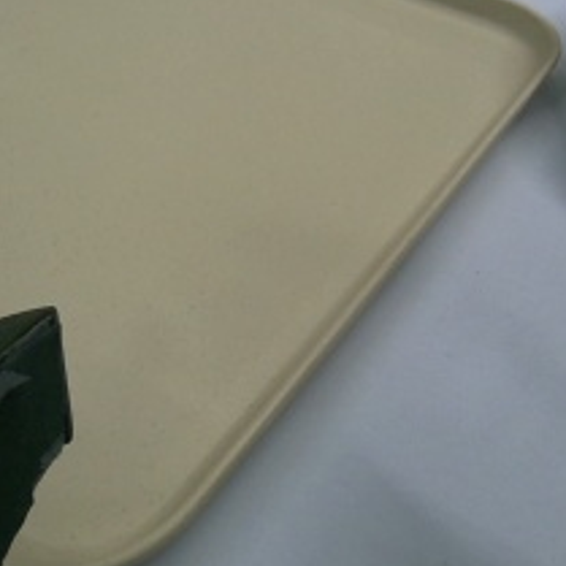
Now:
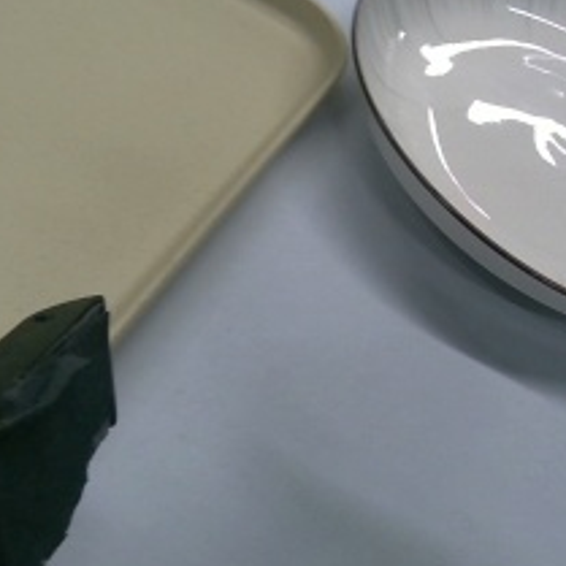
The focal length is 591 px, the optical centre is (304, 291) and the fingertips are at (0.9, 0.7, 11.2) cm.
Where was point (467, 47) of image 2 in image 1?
out of view
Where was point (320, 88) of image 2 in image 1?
[534, 80]
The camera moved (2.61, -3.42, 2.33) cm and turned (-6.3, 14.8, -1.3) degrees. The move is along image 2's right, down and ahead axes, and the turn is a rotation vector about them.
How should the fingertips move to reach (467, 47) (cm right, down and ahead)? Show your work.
In image 1: out of view, so can't triangulate
Depth by eye ≈ 23.6 cm
Right of the camera = (x - centre x) * depth / focal length = (467 - 304) * 23.6 / 591 = 6.5 cm
Down from the camera = (y - centre y) * depth / focal length = (47 - 291) * 23.6 / 591 = -9.7 cm
Offset = (right, down, depth) - fingertips = (6.5, -9.7, 23.6) - (0.9, 0.7, 11.2) = (5.6, -10.4, 12.4) cm
Is that point where the fingertips would close? no
